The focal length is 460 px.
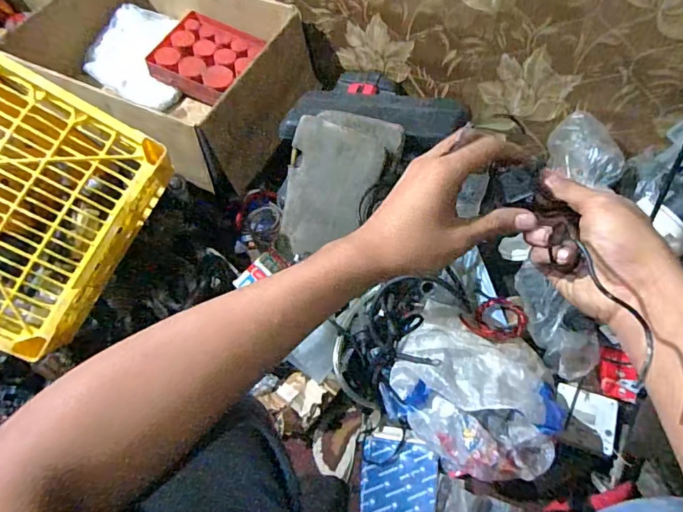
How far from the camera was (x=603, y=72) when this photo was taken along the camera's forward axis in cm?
70.8

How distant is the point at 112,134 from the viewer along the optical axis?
0.613 m

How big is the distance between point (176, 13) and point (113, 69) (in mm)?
204

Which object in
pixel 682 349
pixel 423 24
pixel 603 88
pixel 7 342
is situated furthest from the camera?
pixel 423 24

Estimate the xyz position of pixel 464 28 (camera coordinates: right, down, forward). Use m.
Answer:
(0.208, -0.383, 0.768)

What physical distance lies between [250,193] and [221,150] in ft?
0.416

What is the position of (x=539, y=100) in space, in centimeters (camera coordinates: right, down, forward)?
(34.7, -27.2, 79.4)

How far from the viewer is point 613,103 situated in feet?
2.412

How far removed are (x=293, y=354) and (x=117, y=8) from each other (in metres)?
0.779

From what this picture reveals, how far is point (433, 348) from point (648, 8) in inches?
22.19

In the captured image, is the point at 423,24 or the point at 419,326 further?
the point at 423,24

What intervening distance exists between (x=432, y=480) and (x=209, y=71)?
0.811 m

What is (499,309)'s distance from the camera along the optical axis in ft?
2.507

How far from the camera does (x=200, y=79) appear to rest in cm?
88.8

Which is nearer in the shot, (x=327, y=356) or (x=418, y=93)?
(x=327, y=356)

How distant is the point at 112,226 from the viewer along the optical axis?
617 millimetres

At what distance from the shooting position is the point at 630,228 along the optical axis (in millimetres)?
297

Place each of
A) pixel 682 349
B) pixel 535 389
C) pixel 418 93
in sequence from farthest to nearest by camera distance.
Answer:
pixel 418 93
pixel 535 389
pixel 682 349

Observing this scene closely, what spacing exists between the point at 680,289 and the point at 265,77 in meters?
0.728

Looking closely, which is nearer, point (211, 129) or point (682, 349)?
point (682, 349)

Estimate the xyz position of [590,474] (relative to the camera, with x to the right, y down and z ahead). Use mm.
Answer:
(355, 311, 641)

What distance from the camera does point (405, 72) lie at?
0.883 meters

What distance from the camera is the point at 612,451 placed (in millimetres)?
641
